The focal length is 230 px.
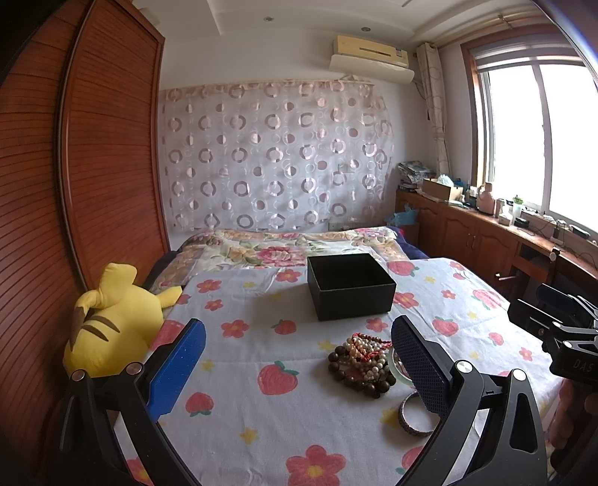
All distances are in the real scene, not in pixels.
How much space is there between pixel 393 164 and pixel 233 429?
99.40 inches

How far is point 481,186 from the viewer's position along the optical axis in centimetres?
147.3

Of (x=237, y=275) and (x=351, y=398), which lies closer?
(x=351, y=398)

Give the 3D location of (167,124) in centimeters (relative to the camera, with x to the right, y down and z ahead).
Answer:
(-127.7, -126.6, 170.5)

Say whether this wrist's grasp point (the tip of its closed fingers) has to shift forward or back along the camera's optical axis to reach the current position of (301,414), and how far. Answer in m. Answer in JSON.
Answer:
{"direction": "forward", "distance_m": 0.076}

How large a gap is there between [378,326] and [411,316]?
6.9 centimetres

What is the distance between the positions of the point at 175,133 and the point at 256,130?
815 mm

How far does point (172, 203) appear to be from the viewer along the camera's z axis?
6.643 ft

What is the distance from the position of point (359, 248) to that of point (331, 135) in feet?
4.21

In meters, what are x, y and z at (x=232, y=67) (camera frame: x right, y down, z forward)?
(-0.635, -1.801, 1.602)

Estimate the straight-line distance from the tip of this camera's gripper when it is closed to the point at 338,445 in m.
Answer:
0.16

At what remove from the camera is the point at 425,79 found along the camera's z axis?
5.200 feet

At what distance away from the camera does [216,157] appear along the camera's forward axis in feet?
6.34

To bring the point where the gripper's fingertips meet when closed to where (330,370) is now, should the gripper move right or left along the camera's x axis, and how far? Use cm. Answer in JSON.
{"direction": "right", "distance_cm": 4.0}

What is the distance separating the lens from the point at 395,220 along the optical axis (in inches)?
74.71

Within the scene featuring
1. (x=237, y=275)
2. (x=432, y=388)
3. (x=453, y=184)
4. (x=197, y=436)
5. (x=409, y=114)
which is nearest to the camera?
(x=432, y=388)

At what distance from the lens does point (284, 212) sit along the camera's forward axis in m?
2.23

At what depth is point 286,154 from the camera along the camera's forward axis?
79.43 inches

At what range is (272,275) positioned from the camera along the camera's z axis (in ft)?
1.64

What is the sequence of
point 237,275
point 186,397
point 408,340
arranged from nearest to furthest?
point 408,340, point 186,397, point 237,275

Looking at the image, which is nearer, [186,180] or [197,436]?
[197,436]

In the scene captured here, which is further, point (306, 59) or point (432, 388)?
point (306, 59)

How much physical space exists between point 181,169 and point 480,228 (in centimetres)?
256.7

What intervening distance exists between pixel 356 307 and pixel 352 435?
0.20m

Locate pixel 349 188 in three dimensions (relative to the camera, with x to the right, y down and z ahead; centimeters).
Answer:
(50.8, -66.0, 220.4)

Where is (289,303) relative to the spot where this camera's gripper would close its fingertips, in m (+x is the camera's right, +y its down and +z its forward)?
(-0.015, 0.053, 0.275)

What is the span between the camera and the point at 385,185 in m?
2.23
